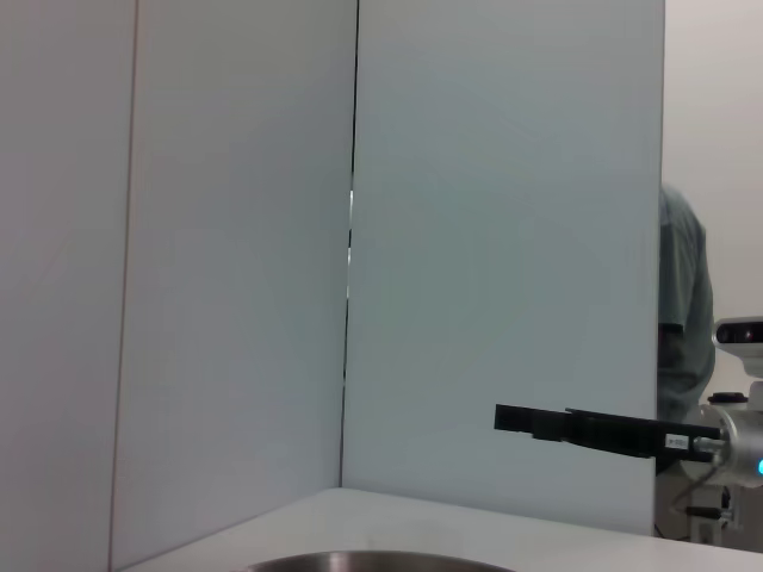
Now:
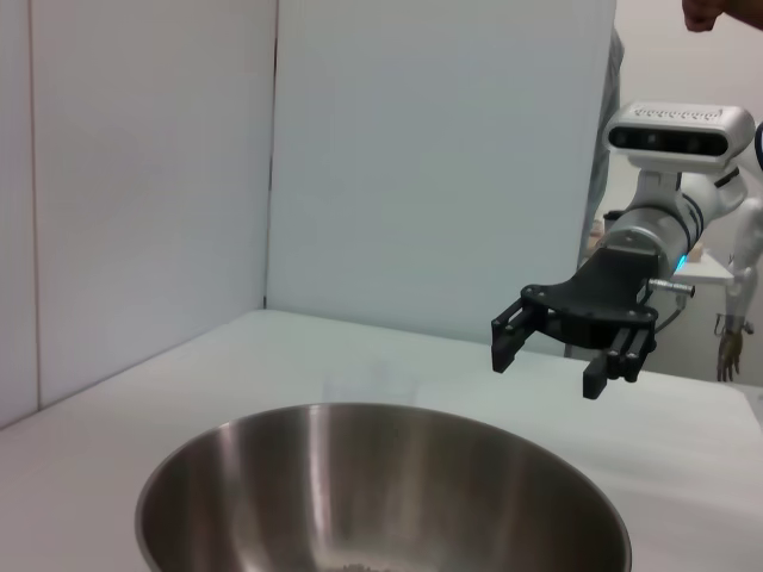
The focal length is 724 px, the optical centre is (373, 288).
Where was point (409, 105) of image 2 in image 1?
[468, 285]
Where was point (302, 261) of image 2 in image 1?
[372, 438]
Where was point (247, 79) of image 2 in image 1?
[320, 269]
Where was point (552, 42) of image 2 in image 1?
[599, 221]
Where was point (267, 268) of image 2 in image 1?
[340, 447]
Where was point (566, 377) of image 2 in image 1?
[646, 556]
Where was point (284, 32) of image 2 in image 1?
[355, 230]
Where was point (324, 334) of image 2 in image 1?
[392, 511]
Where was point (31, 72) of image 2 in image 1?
[121, 263]
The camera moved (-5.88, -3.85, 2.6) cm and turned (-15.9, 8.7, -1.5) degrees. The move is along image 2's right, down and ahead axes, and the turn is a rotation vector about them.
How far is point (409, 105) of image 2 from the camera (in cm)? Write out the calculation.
In image 1: (468, 285)
Lens distortion: small
With the camera's turn undone = (468, 285) rotated by (15.9, -8.7, 1.5) degrees = (361, 80)
Parallax in x = 361 − 409 = -48 px
Pixels from centre = 361 − 373 = -12 px
Depth = (focal length × move right − pixels from centre × move ahead) ÷ parallax = (724 × (-5.88) − (-12) × 2.6) ÷ (-48) = (-4257.12 − (-31.2)) ÷ (-48) = -4225.92 ÷ (-48) = 88.0 cm
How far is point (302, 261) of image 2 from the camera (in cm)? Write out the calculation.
In image 1: (372, 438)
Lens distortion: small
With the camera's turn undone = (372, 438) rotated by (15.9, -8.7, 1.5) degrees = (260, 234)
Parallax in x = 260 − 302 = -42 px
Pixels from centre = 260 − 373 = -113 px
Depth = (focal length × move right − pixels from centre × move ahead) ÷ parallax = (724 × (-5.88) − (-113) × 2.6) ÷ (-42) = (-4257.12 − (-293.8)) ÷ (-42) = -3963.32 ÷ (-42) = 94.4 cm
